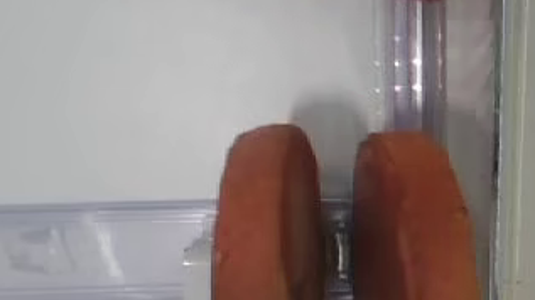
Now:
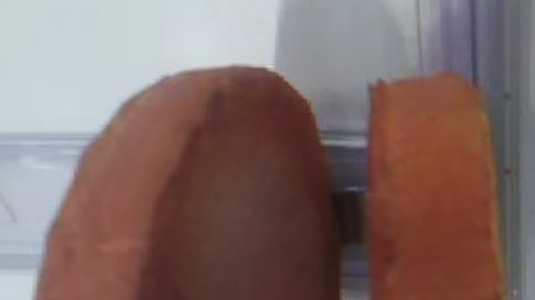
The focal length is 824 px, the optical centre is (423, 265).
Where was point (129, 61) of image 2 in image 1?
[183, 150]
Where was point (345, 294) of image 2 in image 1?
out of view
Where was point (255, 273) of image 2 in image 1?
[306, 241]
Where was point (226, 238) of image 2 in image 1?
[299, 208]
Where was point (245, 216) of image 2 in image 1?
[303, 203]
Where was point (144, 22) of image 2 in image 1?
[198, 124]
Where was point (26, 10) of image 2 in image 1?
[115, 116]
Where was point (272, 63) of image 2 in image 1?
hidden
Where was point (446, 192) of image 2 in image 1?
[432, 166]
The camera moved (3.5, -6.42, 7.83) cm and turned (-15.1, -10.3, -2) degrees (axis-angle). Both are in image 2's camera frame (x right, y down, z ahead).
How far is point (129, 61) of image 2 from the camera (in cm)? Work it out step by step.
In image 1: (183, 150)
Lens distortion: small
Without the rotation = (183, 150) rotated by (15.1, 10.3, 2) degrees = (334, -84)
Parallax in x = 334 − 129 = 205 px
Pixels from centre = 334 − 423 = -89 px
Depth = (focal length × move right − pixels from centre × move ahead) ÷ parallax = (824 × 3.5 − (-89) × 7.83) ÷ 205 = (2884 − (-696.87)) ÷ 205 = 3580.87 ÷ 205 = 17.5 cm
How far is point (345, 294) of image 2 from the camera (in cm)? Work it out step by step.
In image 1: out of view, so can't triangulate
Estimated depth ≈ 19.5 cm
